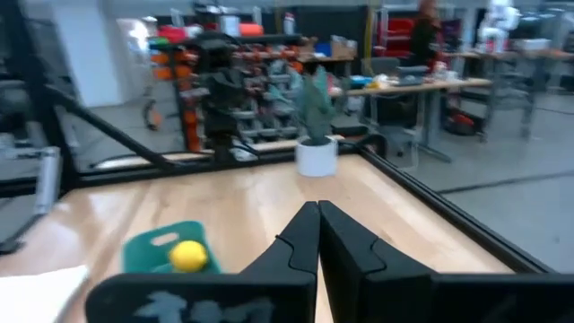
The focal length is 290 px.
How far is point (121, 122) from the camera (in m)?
4.350
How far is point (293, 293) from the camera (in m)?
0.034
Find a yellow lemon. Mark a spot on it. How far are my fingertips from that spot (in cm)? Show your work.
Where the fingertips would meet: pixel (316, 212), depth ≈ 10.9 cm
Yellow lemon: pixel (188, 254), depth ≈ 38.1 cm
Forward = object depth - fingertip depth = 38.1 - 10.9 = 27.2 cm
Right of the fingertips ≈ -14.2 cm
Down from the fingertips ≈ 10.1 cm
Distance = sqrt(forward^2 + right^2 + down^2) = sqrt(27.2^2 + (-14.2)^2 + 10.1^2) = 32.3 cm
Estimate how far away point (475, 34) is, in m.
3.719
